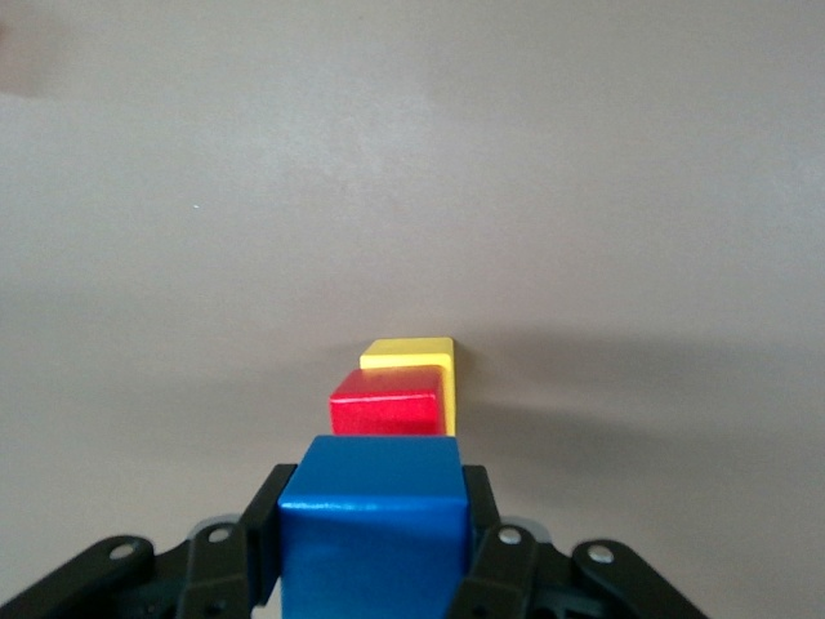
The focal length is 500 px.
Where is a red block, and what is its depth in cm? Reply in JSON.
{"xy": [388, 400], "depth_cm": 22.3}
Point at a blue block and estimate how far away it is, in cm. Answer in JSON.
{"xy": [374, 508], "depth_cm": 12.9}
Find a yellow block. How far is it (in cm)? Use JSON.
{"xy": [405, 351], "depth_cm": 27.9}
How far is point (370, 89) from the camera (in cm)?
29.8
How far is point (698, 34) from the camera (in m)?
0.28
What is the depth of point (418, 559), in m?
0.13
